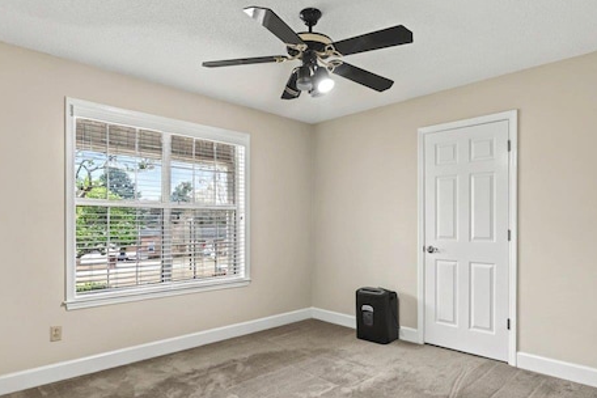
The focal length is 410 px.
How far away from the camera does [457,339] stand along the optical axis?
3896mm

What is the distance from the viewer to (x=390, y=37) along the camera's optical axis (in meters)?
2.24

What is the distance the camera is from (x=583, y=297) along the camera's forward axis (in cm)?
313

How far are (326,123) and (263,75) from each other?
1679 millimetres

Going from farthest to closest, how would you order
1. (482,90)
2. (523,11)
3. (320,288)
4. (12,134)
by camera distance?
1. (320,288)
2. (482,90)
3. (12,134)
4. (523,11)

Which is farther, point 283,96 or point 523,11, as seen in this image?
point 283,96

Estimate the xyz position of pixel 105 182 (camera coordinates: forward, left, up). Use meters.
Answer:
(3.68, 1.68, 0.13)

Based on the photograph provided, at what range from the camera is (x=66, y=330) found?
3351 mm

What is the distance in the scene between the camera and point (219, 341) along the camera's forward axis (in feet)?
14.1

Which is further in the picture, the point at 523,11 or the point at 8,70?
the point at 8,70

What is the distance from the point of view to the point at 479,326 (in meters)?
3.74

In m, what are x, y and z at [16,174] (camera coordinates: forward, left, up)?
(3.18, 2.11, 0.17)

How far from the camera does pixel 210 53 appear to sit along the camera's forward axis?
3305 mm

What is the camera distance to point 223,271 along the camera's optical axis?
4.53 m

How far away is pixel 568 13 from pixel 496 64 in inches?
32.4

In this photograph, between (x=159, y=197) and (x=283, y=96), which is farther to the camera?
(x=159, y=197)

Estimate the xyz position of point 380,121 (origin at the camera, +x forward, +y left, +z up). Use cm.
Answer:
(467, -92, 86)

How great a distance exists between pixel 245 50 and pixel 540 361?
346cm

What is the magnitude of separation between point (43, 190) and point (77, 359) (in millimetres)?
1396

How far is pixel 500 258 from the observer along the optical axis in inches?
143

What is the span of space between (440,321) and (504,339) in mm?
632

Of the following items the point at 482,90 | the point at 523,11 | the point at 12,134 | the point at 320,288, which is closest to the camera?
the point at 523,11

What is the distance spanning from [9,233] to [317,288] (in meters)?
3.36
